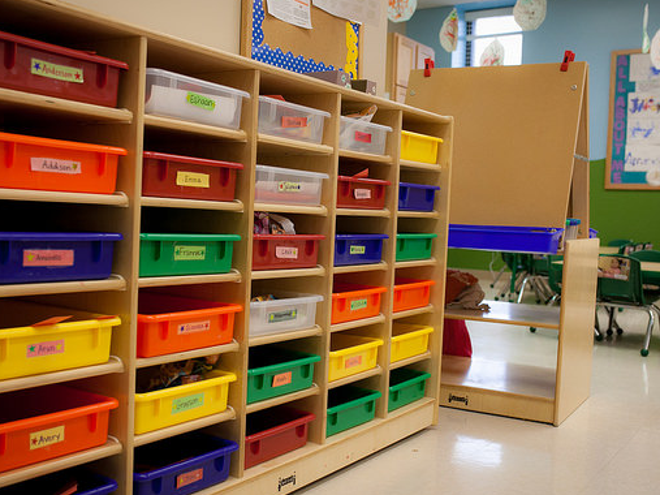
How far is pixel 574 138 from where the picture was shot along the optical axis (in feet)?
13.1

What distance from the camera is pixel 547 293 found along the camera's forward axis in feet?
27.3

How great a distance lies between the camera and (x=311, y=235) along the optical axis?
111 inches

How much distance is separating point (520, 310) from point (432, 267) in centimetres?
86

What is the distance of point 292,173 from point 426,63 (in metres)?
2.16

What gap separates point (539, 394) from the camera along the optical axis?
3974mm

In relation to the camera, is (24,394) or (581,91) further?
(581,91)

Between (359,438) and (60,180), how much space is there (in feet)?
5.75

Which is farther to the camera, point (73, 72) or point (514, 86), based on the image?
point (514, 86)

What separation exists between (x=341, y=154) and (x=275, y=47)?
0.74 m

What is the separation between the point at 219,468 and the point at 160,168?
0.98 meters

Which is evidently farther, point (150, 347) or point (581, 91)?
point (581, 91)

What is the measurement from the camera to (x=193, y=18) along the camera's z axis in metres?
2.87

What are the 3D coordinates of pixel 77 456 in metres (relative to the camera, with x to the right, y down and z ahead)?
(-0.66, 0.55, 1.92)

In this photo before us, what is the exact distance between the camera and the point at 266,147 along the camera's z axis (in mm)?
2761

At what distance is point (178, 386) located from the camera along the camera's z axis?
2268 mm

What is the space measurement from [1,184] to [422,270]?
237 cm

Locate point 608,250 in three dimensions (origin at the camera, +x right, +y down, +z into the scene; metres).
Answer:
(2.62, 0.03, 7.14)

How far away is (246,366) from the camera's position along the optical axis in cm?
247

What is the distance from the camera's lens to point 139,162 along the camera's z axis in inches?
79.9

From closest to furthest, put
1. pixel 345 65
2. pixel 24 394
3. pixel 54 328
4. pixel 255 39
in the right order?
pixel 54 328 → pixel 24 394 → pixel 255 39 → pixel 345 65

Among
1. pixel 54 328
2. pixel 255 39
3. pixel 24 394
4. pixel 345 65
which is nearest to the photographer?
pixel 54 328

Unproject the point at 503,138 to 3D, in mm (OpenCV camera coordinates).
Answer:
(961, -604, 4199)
